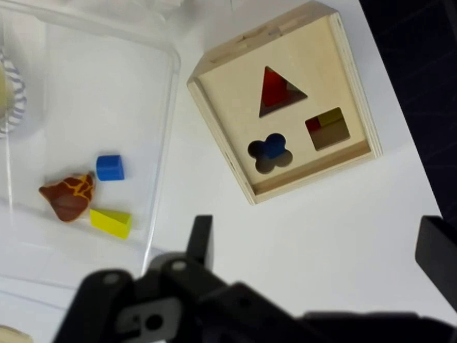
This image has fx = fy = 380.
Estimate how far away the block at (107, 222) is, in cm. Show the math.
Actual size ≈ 5.7 cm
Endpoints: (90, 219), (130, 227)
Size in pixels = √((130 − 90)² + (227 − 219)²) = 41 px
Distance from the camera = focal length × actual size / size in pixels = 380 × 5.7 / 41 = 52.8 cm
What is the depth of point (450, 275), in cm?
13.5
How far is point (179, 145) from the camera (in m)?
0.497
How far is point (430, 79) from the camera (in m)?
1.160
